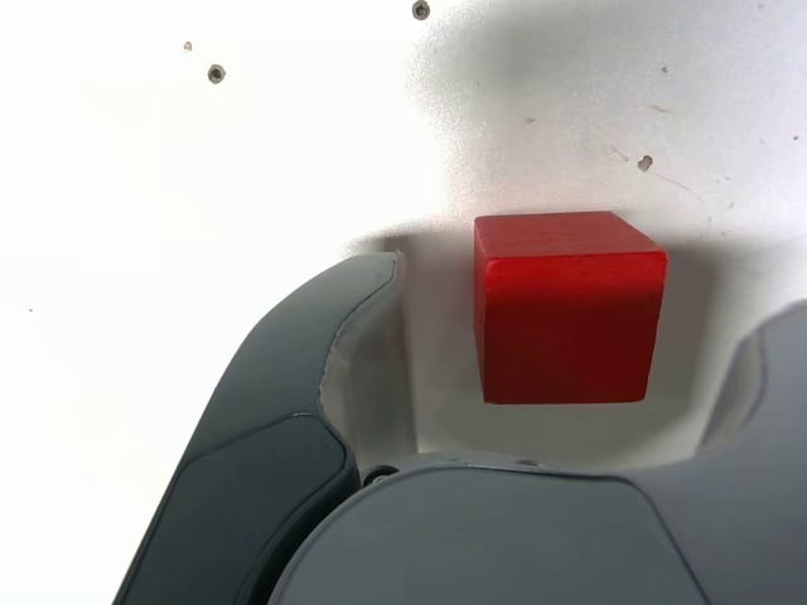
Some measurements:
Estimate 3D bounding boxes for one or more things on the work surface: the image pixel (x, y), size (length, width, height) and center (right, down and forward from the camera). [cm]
- red cube: [566, 305]; [4.2, 4.1, 3.8]; [4.0, -0.1, 13.5] cm

